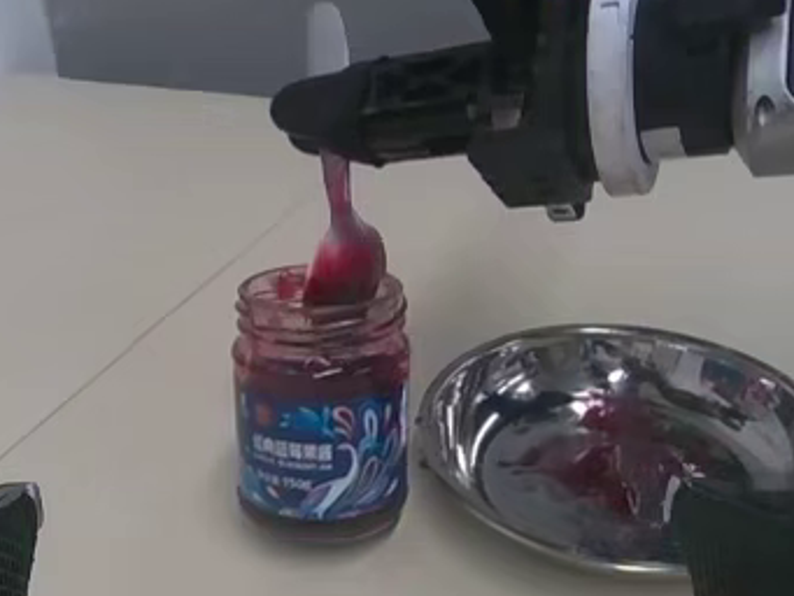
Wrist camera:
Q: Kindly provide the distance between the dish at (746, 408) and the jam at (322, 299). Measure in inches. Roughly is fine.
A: 7 in
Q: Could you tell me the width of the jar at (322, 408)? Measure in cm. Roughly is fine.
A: 5 cm
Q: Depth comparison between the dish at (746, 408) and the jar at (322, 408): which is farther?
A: the dish
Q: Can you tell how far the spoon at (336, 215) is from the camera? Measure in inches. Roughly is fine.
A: 11 in
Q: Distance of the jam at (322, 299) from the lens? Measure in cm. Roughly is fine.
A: 28 cm
